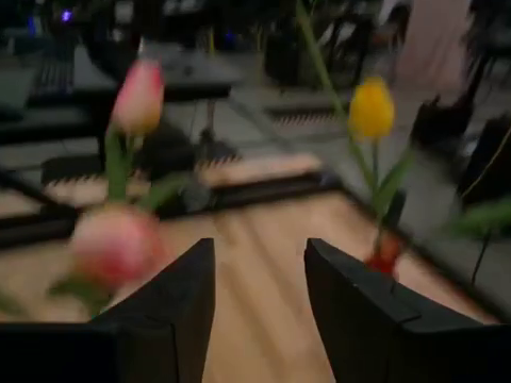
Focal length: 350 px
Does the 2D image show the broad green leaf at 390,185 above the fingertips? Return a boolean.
True.
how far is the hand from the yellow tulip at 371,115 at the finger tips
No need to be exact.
0.22 m.
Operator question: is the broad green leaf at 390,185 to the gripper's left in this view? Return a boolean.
False
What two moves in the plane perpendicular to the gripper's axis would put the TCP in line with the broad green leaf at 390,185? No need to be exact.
0.14 m right / 0.06 m down.
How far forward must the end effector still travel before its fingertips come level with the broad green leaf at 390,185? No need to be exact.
0.22 m.
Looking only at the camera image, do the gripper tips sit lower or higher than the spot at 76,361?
Higher.
